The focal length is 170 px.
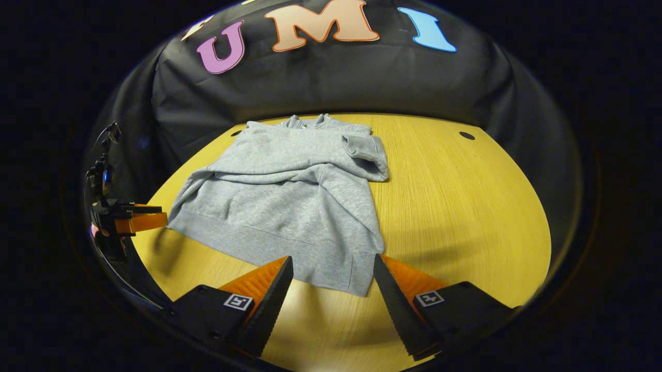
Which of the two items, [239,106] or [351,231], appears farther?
[239,106]

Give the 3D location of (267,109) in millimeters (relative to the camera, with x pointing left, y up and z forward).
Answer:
(259, 371, 567)

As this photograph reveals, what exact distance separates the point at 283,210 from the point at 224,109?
690 mm

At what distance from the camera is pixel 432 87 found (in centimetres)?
39.8

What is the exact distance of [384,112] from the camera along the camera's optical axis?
0.52 meters

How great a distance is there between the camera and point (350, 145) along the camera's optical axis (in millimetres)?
270

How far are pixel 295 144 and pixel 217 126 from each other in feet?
1.92

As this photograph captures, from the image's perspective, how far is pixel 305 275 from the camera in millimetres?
156

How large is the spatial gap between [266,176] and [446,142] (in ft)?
1.39

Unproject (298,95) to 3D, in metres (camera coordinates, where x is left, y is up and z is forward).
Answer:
(0.122, 0.395, 0.513)

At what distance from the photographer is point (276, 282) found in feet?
0.31

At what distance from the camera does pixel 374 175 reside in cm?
24.8

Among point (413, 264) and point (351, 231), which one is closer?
point (413, 264)

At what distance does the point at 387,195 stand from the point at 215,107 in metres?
0.81

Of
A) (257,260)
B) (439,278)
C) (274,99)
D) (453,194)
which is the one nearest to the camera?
(439,278)

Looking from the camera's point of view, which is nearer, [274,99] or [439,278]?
[439,278]

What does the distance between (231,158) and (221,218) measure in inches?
6.58

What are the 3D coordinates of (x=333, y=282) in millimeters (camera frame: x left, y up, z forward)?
(-2, -106, 146)

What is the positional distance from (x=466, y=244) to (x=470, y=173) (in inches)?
7.08

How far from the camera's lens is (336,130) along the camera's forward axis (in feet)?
1.26

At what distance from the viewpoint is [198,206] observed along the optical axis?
0.24 m

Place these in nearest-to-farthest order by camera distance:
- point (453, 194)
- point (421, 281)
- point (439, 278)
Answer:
point (421, 281)
point (439, 278)
point (453, 194)

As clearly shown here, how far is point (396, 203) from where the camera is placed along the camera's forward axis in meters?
0.21
